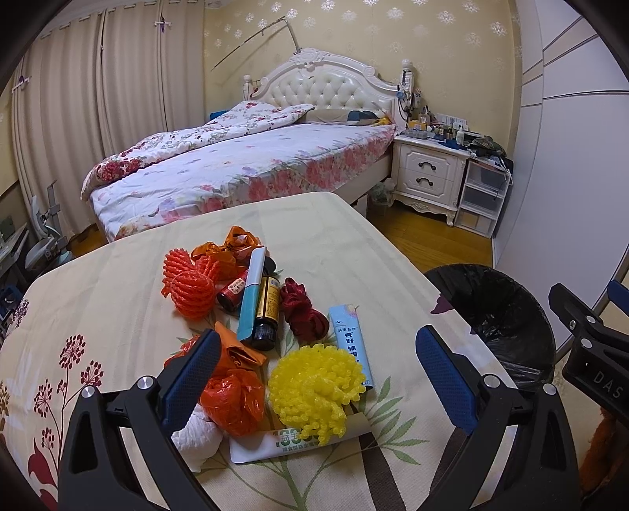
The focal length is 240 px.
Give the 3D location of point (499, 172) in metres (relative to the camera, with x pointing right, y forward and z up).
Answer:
(1.186, 1.163, 0.598)

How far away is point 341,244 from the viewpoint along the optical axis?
0.986ft

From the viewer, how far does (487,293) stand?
36.0 centimetres

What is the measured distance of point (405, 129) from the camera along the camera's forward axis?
1.56 meters

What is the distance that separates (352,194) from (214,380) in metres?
1.19

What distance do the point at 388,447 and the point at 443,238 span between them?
1.54m

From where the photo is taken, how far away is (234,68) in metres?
2.10

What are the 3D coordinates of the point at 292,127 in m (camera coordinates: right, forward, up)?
(-0.176, 1.472, 0.944)

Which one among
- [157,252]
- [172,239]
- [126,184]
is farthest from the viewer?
[126,184]

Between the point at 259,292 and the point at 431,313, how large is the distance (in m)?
0.16

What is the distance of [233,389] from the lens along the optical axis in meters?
0.12

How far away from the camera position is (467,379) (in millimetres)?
65

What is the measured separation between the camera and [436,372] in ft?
0.28

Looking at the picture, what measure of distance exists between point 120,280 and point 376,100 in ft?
6.70

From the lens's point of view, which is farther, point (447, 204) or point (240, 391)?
point (447, 204)

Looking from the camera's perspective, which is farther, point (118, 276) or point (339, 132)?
point (339, 132)

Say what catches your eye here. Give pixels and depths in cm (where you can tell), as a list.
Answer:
- white card (283, 443): 12.0 cm
- white tissue (195, 436): 10.3 cm
- cloth-covered table (117, 299): 22.7 cm
- brown bottle (267, 315): 19.1 cm
- yellow foam net (314, 386)
- orange-red foam net (190, 289)

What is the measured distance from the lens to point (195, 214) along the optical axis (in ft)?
1.65
